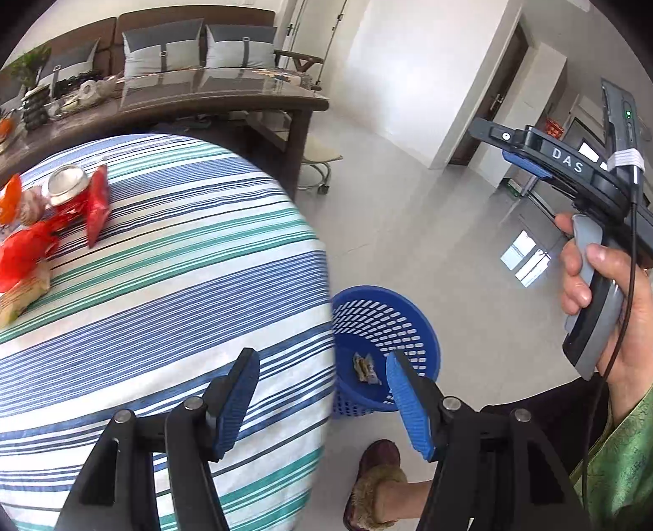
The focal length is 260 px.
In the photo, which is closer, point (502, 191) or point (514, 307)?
point (514, 307)

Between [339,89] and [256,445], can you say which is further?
[339,89]

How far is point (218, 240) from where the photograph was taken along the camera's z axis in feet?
0.70

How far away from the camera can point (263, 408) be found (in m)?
0.13

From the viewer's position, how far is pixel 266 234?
23.5 cm

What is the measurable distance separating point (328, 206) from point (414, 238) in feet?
1.43

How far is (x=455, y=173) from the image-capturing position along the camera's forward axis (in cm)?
231.0

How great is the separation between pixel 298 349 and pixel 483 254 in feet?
4.98

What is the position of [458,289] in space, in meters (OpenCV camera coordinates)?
(0.584, 0.099, 1.030)

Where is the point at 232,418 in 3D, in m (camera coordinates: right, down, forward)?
(-0.033, 0.053, 0.074)

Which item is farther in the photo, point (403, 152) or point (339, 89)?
point (339, 89)

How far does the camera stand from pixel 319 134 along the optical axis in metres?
1.78

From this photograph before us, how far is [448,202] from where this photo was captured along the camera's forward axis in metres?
1.66

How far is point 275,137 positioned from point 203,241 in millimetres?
738

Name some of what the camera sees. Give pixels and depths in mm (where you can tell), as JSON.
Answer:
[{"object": "can", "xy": [71, 191]}, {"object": "blue plastic basket", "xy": [406, 329], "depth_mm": 538}, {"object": "striped table", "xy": [167, 287], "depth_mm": 168}, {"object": "snack wrapper", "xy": [364, 368], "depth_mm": 620}]

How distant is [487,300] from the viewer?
1.05 meters

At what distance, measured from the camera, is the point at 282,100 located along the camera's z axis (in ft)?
1.81

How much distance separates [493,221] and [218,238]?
2.20 meters
